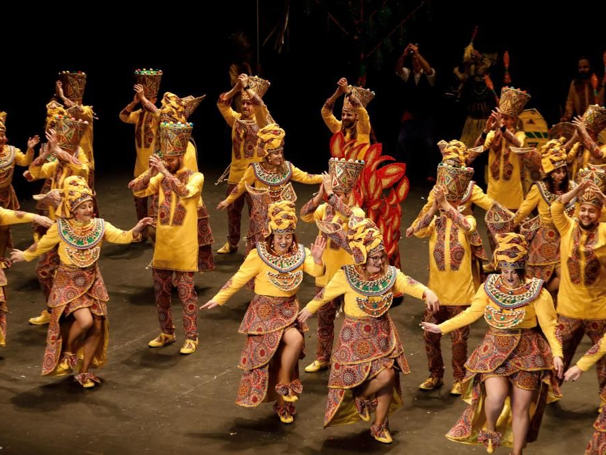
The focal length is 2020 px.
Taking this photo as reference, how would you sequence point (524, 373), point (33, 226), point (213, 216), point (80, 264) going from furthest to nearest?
point (213, 216)
point (33, 226)
point (80, 264)
point (524, 373)

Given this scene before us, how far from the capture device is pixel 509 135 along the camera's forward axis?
52.4 ft

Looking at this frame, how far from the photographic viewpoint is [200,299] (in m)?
15.8

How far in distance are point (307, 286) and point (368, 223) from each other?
210 inches

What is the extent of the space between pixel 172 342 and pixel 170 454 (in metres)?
3.12

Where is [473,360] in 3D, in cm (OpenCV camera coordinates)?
(92, 72, 1090)

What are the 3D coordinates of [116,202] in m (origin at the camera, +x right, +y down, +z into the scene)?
(-1.92, -0.26, 20.69)

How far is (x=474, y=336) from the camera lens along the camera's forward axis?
14.5 m

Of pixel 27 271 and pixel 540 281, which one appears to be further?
pixel 27 271

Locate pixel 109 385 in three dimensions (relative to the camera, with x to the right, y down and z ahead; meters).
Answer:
(-1.26, 1.02, 13.10)

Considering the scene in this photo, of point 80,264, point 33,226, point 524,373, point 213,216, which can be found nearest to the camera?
point 524,373

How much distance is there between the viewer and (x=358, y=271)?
11.2 m

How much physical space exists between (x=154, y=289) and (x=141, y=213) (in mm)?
2922

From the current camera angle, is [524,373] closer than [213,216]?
Yes

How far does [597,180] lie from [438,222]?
1.04 meters

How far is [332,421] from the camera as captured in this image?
1147cm

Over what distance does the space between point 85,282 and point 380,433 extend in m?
2.34

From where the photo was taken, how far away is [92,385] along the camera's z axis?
1298cm

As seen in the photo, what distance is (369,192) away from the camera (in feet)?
46.6

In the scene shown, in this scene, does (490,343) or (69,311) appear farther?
(69,311)

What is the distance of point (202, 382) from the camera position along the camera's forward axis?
13.2 metres

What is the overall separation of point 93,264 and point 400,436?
2403 millimetres

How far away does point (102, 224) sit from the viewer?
12856 millimetres
